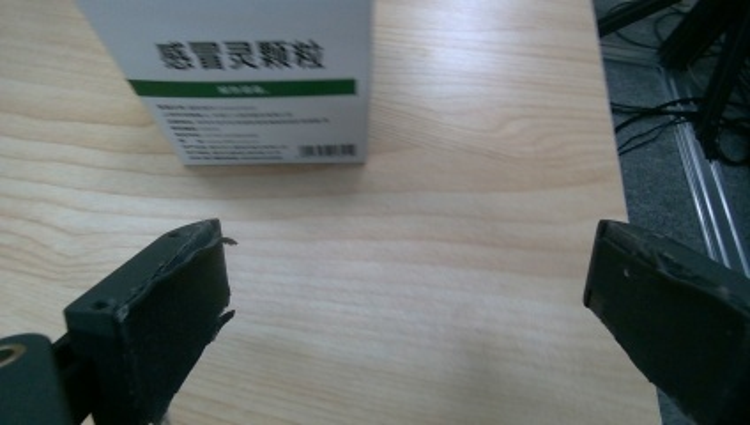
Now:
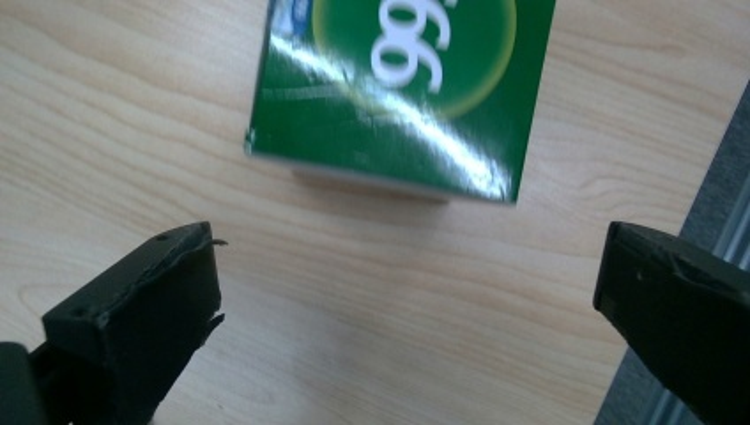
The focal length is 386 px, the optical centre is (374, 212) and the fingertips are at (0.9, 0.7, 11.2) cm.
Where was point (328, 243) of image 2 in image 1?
[230, 230]
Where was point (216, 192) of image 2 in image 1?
[96, 202]
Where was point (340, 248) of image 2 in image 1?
[246, 233]
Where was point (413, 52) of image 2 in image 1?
out of view
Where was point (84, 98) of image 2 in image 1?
out of view
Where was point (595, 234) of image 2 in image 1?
[532, 168]
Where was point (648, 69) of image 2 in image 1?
[511, 42]
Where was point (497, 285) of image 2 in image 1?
[447, 239]
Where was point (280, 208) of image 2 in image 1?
[171, 204]
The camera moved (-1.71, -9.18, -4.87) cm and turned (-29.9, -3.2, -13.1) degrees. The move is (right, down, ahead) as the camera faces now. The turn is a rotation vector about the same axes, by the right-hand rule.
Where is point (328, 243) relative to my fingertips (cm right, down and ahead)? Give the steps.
Match in image 1: (230, 230)
Lens distortion: small
Without the rotation = (230, 230) rotated by (29.9, 3.2, 13.1) degrees = (260, -20)
Disparity in y = -20 − 243 = -263 px
Pixels from centre = -20 − 212 = -232 px
Depth = (focal length × move down − pixels from centre × move ahead) ÷ disparity = (386 × (-9.18) − (-232) × (-4.87)) ÷ (-263) = (-3543.48 − 1129.84) ÷ (-263) = -4673.32 ÷ (-263) = 17.8 cm
Right of the camera = (x − centre x) × depth ÷ focal length = (328 − 374) × 17.8 ÷ 386 = -2.1 cm
Down from the camera = (y − centre y) × depth ÷ focal length = (243 − 212) × 17.8 ÷ 386 = 1.4 cm
Offset = (right, down, depth) − fingertips = (-2.1, 1.4, 17.8) − (0.9, 0.7, 11.2) = (-3.0, 0.7, 6.6) cm
Between the fingers? no
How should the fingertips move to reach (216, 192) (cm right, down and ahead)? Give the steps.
Match in image 1: (96, 202)
Lens distortion: small
Without the rotation = (96, 202) rotated by (29.9, 3.2, 13.1) degrees = (108, -95)
Disparity in y = -95 − 192 = -287 px
Pixels from centre = -95 − 212 = -307 px
Depth = (focal length × move down − pixels from centre × move ahead) ÷ disparity = (386 × (-9.18) − (-307) × (-4.87)) ÷ (-287) = (-3543.48 − 1495.09) ÷ (-287) = -5038.57 ÷ (-287) = 17.6 cm
Right of the camera = (x − centre x) × depth ÷ focal length = (216 − 374) × 17.6 ÷ 386 = -7.2 cm
Down from the camera = (y − centre y) × depth ÷ focal length = (192 − 212) × 17.6 ÷ 386 = -0.9 cm
Offset = (right, down, depth) − fingertips = (-7.2, -0.9, 17.6) − (0.9, 0.7, 11.2) = (-8.1, -1.6, 6.4) cm
Between the fingers? no
